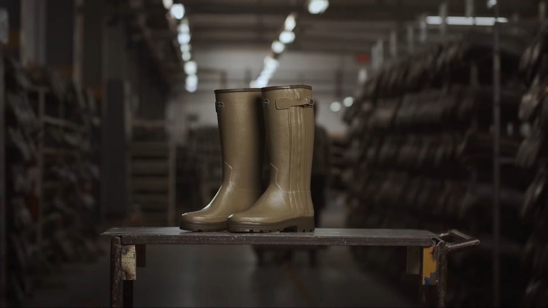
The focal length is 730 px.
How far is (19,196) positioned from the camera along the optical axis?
4.55 m

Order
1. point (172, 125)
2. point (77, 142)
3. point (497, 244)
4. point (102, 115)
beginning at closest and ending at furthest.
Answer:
point (497, 244) → point (77, 142) → point (102, 115) → point (172, 125)

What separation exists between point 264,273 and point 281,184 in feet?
12.5

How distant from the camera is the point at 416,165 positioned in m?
5.20

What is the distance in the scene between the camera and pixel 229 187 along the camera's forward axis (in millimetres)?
2545

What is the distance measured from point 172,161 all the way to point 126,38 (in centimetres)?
422

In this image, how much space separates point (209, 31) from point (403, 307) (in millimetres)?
13988

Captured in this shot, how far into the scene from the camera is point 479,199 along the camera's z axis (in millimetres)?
4332

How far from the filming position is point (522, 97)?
4.05 metres

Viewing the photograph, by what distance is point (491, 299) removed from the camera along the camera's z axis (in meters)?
4.34

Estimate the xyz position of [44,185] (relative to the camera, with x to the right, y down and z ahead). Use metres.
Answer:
(-1.80, 0.24, 5.69)

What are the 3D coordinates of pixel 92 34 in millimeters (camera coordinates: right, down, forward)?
(-2603, -1714, 10453)

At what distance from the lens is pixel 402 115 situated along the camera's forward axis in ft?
18.4

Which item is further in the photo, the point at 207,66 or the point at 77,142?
the point at 207,66

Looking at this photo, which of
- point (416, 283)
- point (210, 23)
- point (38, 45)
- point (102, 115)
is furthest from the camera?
point (210, 23)

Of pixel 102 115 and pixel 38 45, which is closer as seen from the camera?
pixel 38 45

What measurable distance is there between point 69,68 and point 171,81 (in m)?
12.1

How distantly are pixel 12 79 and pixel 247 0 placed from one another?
1030 centimetres

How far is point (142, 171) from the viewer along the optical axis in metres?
10.8

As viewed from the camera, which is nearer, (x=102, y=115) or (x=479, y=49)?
(x=479, y=49)

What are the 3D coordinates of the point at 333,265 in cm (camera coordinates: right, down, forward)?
(56, 105, 682)

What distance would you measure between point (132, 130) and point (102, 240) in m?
3.16

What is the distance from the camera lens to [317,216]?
6562mm
